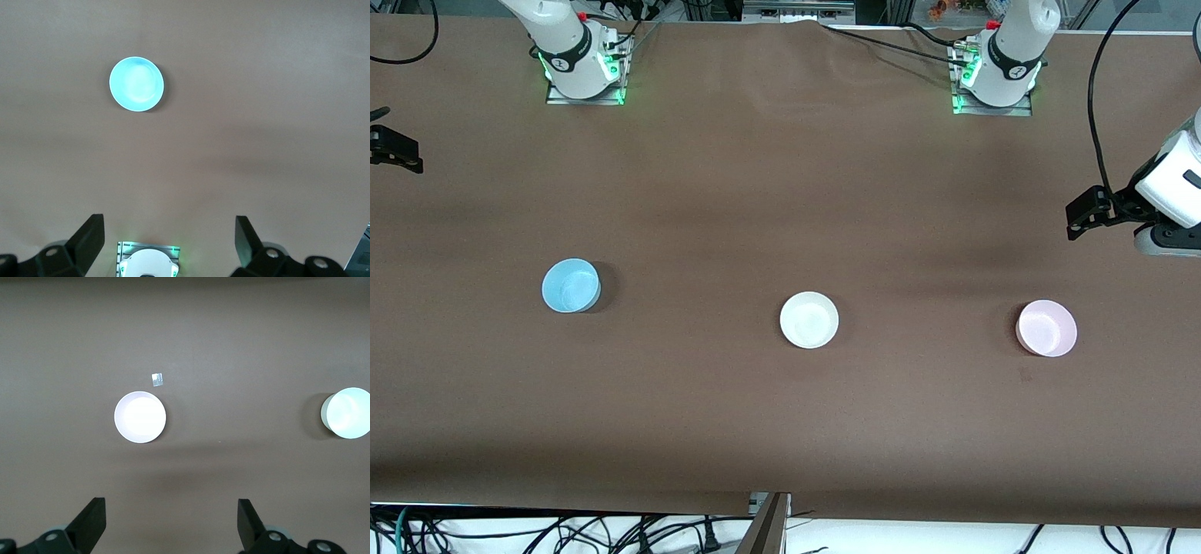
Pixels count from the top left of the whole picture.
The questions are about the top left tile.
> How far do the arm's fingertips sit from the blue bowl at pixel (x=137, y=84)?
43.4 centimeters
